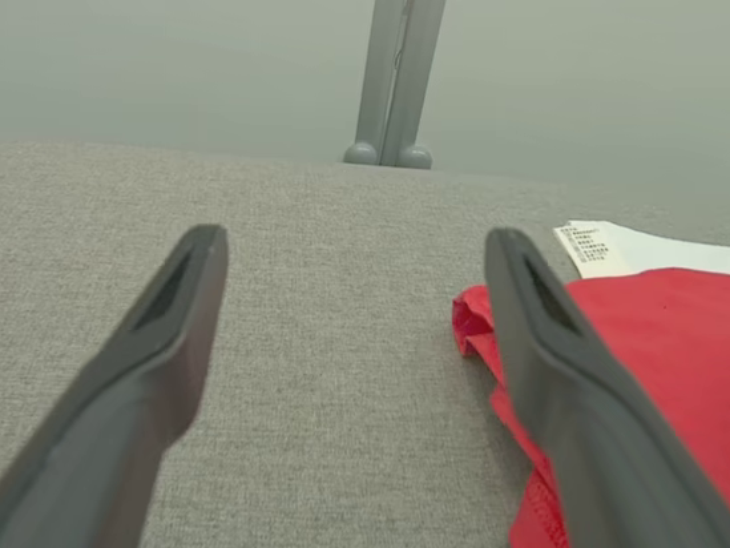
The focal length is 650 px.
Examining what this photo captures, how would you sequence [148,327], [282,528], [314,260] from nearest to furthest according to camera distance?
[148,327], [282,528], [314,260]

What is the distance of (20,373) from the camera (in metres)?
0.24

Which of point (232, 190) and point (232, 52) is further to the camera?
point (232, 52)

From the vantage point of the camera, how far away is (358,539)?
210 millimetres

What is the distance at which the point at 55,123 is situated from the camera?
2.265ft

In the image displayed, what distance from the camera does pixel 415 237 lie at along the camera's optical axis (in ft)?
1.16

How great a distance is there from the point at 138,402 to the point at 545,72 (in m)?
0.74

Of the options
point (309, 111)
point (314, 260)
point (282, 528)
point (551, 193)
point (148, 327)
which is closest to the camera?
point (148, 327)

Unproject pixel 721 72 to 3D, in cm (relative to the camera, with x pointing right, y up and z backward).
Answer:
(42.1, 23.8, -76.3)

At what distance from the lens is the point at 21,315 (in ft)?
0.86

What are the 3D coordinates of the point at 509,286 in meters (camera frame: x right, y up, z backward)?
(0.020, -0.002, -0.094)

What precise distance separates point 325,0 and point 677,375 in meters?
0.55

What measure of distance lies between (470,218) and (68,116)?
51.2cm

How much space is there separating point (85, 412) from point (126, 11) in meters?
0.66

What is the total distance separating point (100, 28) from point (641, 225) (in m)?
0.55

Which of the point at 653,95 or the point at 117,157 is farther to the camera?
the point at 653,95

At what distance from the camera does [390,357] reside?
0.27 meters

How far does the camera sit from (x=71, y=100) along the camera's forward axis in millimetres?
676

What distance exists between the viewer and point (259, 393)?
248 mm

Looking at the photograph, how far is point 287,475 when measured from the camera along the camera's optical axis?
0.732 feet

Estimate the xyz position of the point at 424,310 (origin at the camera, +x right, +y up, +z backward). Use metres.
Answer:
(0.027, -0.016, -0.301)

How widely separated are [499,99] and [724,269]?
0.44m

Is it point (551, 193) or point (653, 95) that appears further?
point (653, 95)
